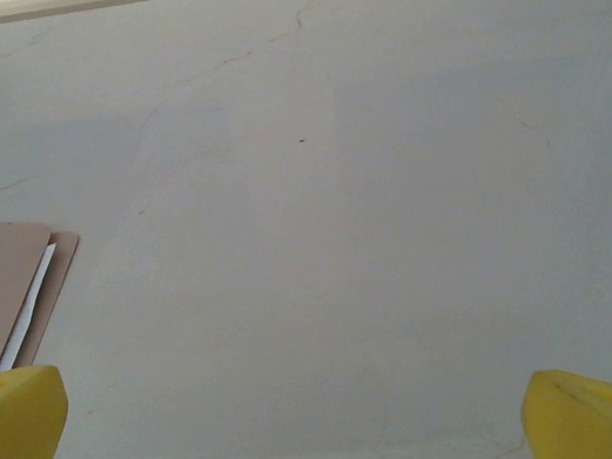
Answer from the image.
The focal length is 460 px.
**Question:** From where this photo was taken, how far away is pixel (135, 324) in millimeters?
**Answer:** 190 mm

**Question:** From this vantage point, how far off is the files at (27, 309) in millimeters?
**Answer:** 196 mm

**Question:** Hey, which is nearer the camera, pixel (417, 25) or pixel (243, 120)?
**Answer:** pixel (243, 120)

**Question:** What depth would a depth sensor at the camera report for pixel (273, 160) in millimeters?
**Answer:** 245 mm

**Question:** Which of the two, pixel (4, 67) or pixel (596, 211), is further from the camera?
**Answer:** pixel (4, 67)

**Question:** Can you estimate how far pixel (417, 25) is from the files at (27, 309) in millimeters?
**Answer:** 290 mm

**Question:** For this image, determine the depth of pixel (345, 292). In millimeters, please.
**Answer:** 190 mm

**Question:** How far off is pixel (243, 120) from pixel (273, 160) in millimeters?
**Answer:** 42 mm

